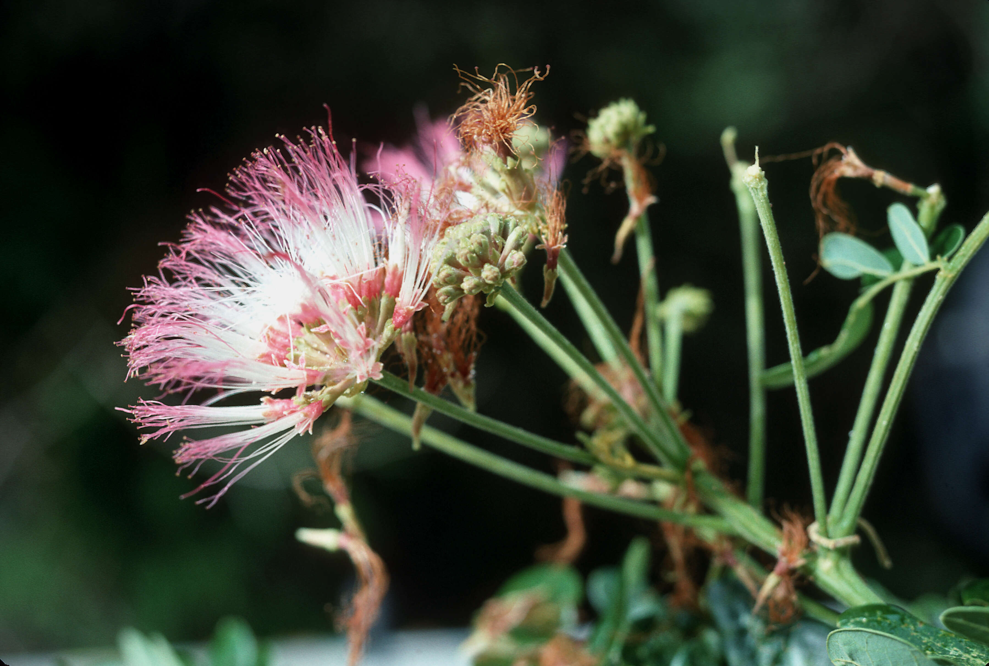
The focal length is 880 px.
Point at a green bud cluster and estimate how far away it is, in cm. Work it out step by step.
Position in the image: (477, 258)
Edge pixels: (436, 295), (517, 221)
Span in the image = sqrt((517 - 436)^2 + (295 - 221)^2) = 110 px
Actual span: about 1.5 cm
Distance from the camera = focal length * actual span / span in the image = 880 * 1.5 / 110 = 12.0 cm
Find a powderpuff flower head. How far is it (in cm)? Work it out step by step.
Position in the image: (277, 300)
Edge pixels: (164, 437), (407, 179)
Span in the image = sqrt((407 - 164)^2 + (437 - 179)^2) = 354 px
Actual span: about 5.4 cm
Distance from the camera = focal length * actual span / span in the image = 880 * 5.4 / 354 = 13.4 cm
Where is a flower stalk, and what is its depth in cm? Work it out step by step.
Position in the image: (751, 314)
Edge pixels: (733, 127), (760, 504)
Span in the image = sqrt((760 - 733)^2 + (504 - 127)^2) = 378 px
Actual span: about 6.9 cm
Distance from the camera = focal length * actual span / span in the image = 880 * 6.9 / 378 = 16.1 cm
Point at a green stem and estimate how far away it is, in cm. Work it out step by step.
Position in the image: (520, 469)
Edge pixels: (339, 404), (728, 532)
Span in the image = sqrt((728 - 339)^2 + (532 - 404)^2) = 410 px
Actual span: about 7.0 cm
Distance from the camera = focal length * actual span / span in the image = 880 * 7.0 / 410 = 15.0 cm
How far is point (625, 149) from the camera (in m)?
0.156
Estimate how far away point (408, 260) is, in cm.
13.0
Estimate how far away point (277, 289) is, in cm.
13.6
